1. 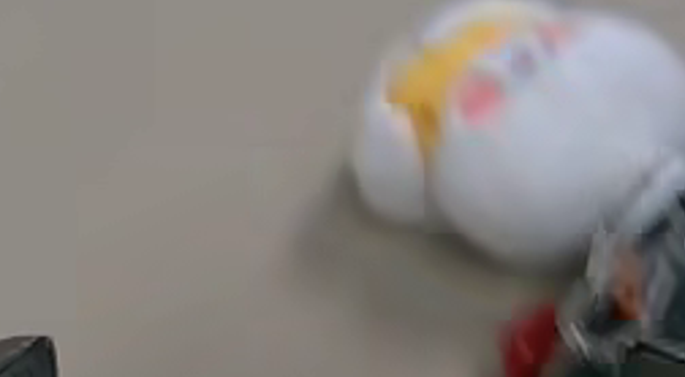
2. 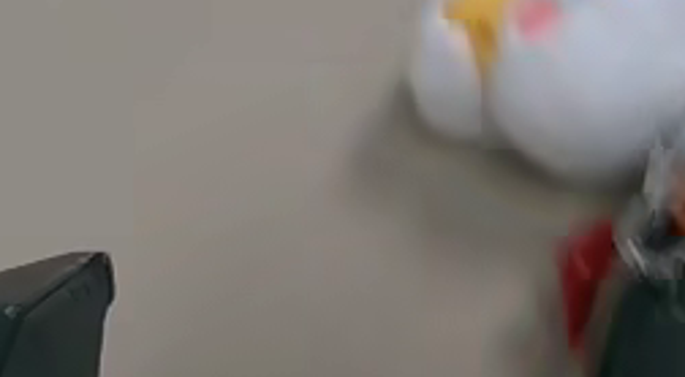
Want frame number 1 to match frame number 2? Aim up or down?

down

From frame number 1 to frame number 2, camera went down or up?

down

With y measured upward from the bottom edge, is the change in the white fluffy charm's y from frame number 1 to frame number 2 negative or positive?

positive

